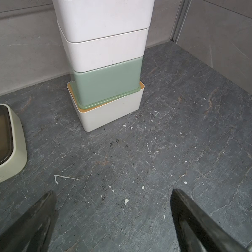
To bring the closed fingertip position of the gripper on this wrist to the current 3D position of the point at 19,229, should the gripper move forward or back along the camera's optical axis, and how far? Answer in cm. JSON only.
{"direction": "back", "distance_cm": 3.4}

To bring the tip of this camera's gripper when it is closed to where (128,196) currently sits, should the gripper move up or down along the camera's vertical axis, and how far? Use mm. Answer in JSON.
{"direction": "down", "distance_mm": 114}

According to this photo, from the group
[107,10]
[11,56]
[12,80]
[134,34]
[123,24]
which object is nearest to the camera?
[107,10]

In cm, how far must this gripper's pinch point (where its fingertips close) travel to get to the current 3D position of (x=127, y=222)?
27.6

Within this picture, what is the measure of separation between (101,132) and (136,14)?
0.983 feet

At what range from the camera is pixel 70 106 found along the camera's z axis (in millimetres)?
488

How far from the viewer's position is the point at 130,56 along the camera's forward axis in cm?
32.2

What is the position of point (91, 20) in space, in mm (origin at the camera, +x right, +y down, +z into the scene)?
(-58, -166, 227)

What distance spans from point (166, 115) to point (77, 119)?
0.303 m

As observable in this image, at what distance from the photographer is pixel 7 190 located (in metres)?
0.333

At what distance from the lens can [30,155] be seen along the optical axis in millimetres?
383

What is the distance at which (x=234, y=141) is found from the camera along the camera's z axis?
0.466 m

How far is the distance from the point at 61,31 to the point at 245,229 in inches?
22.13

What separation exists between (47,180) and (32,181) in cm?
3.8

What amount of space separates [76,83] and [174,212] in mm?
299

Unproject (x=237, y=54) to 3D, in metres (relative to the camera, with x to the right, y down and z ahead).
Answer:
(0.473, -0.287, 0.634)

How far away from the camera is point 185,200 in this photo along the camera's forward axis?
3.37 inches

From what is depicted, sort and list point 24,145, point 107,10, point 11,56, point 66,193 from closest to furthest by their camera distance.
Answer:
point 107,10 → point 66,193 → point 24,145 → point 11,56

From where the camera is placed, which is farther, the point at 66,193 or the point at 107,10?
the point at 66,193

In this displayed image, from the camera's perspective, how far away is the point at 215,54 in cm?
70.1

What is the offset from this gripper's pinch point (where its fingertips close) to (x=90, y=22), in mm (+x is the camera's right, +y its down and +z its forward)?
(-53, -210, 131)

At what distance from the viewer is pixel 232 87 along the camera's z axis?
610 millimetres

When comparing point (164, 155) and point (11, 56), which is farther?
point (11, 56)

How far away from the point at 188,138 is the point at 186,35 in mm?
614

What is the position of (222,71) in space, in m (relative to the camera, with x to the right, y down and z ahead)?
(0.459, -0.247, 0.708)

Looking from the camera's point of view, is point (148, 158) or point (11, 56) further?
point (11, 56)

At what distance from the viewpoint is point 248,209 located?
365 millimetres
